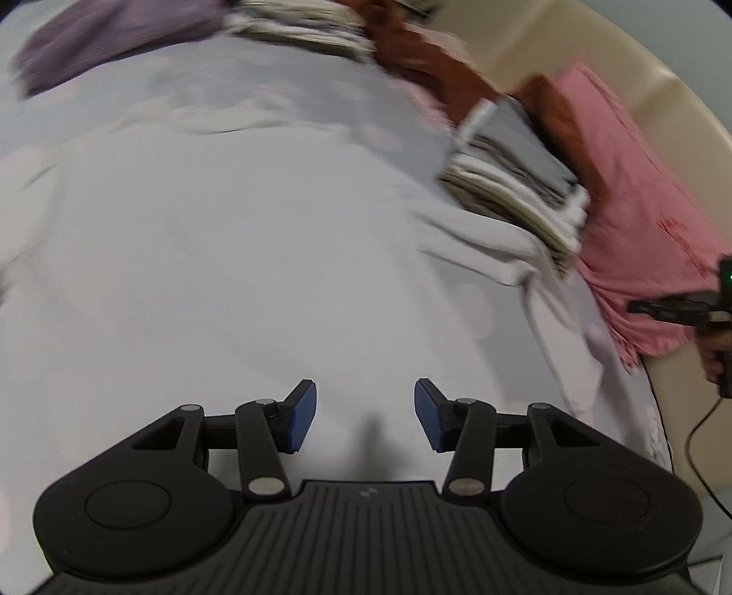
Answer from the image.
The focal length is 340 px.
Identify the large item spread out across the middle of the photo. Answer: It is a white long-sleeved garment laid out flat.
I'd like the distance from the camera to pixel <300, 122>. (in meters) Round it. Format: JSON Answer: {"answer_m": 0.41}
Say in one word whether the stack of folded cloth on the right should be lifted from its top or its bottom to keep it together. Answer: Bottom
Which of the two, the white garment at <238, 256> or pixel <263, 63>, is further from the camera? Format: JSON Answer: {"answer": "pixel <263, 63>"}
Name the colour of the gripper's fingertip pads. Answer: Dark blue
